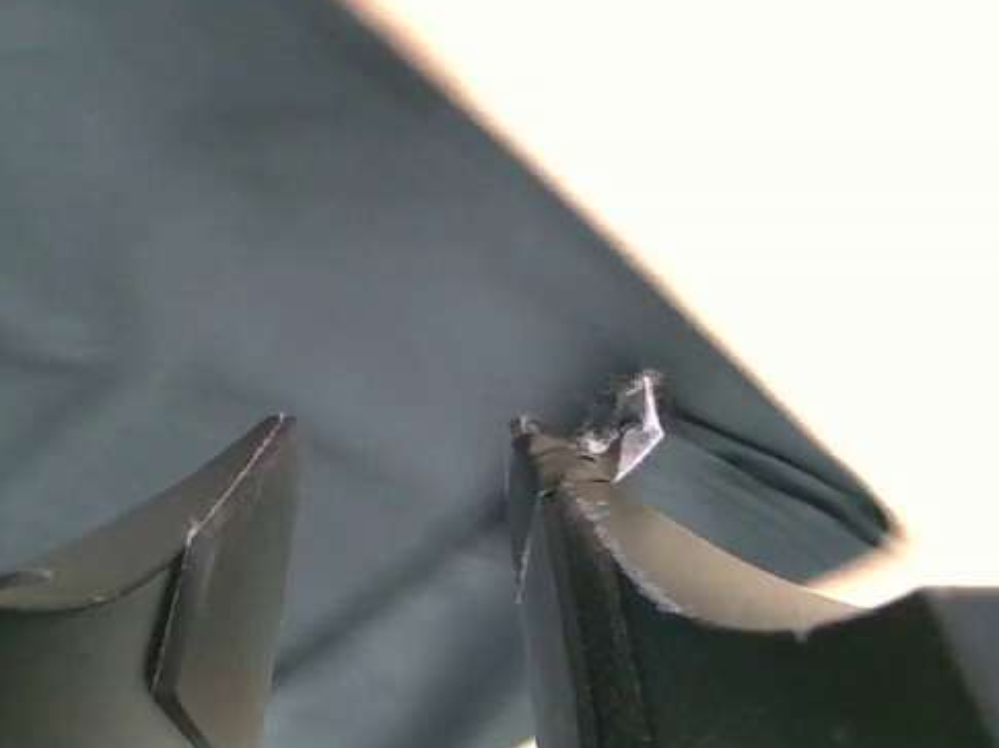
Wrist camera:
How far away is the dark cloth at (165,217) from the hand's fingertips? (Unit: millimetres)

87 millimetres

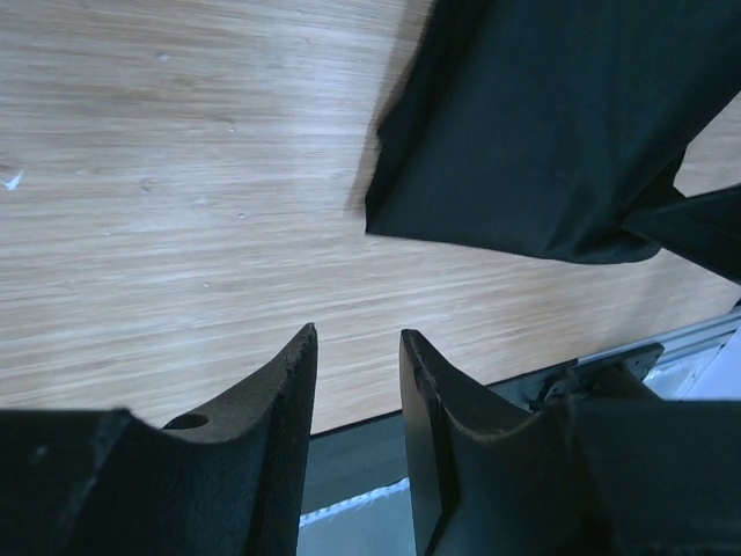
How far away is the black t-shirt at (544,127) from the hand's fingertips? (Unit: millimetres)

198 millimetres

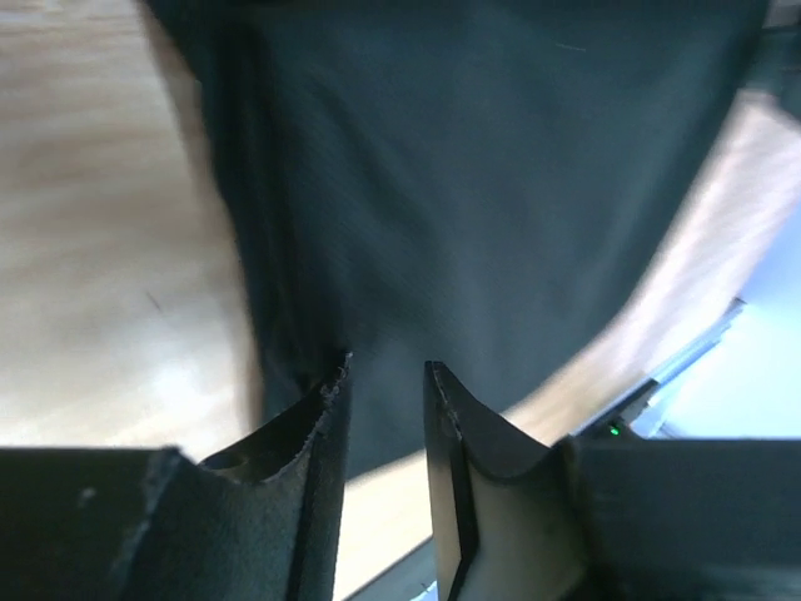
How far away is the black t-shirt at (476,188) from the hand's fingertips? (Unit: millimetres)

65 millimetres

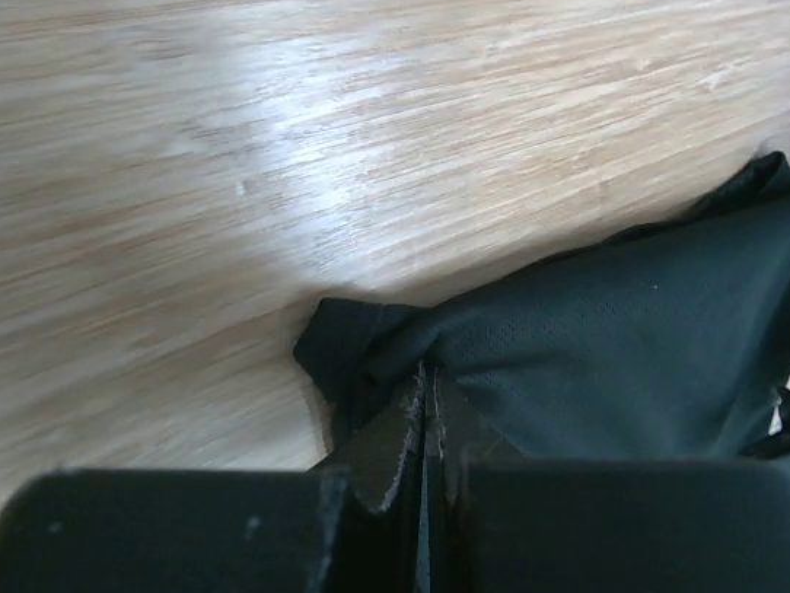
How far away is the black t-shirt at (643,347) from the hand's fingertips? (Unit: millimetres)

87 millimetres

